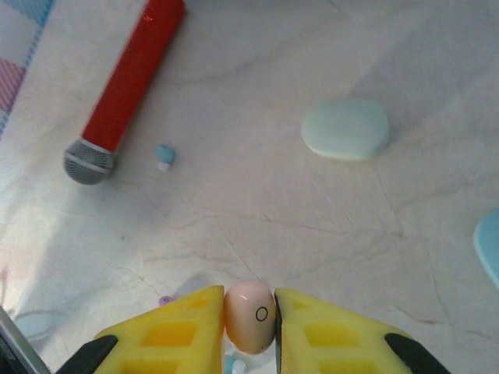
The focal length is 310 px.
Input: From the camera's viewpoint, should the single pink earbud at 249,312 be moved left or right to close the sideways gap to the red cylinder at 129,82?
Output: left
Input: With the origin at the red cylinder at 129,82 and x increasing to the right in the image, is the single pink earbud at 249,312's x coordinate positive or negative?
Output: positive
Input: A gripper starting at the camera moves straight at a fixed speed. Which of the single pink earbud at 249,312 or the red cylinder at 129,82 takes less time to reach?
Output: the single pink earbud
